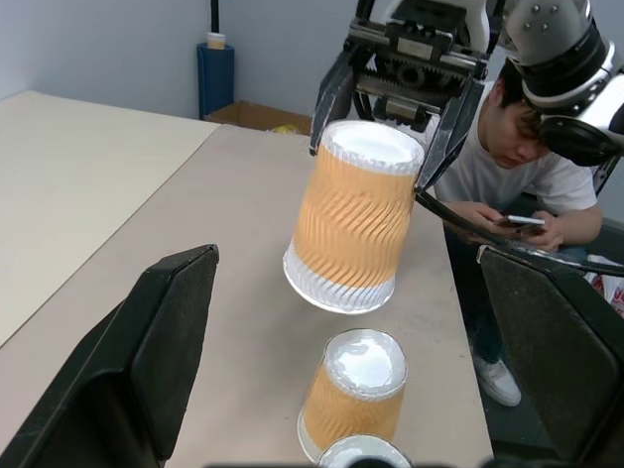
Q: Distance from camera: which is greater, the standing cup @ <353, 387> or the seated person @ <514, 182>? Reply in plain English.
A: I think the seated person.
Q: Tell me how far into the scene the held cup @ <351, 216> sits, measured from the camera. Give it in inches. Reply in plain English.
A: Roughly 7.8 inches.
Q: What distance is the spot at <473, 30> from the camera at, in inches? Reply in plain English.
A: The camera is 8.1 inches from the spot at <473, 30>.
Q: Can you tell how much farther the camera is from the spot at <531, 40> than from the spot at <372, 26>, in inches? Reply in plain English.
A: About 2.1 inches further away.
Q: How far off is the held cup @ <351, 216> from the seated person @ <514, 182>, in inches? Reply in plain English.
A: Just about 35.1 inches.
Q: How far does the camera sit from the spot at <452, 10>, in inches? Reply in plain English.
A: 8.1 inches, roughly.
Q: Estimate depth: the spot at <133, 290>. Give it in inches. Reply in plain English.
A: Depth: 2.9 inches.
